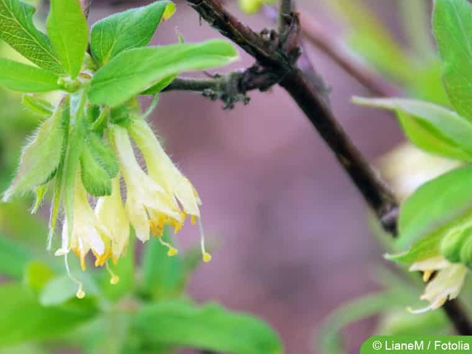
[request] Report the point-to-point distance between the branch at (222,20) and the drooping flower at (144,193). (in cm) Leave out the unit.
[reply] 2.5
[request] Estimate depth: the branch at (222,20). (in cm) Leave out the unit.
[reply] 14.2
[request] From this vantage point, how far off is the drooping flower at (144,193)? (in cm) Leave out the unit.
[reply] 14.9
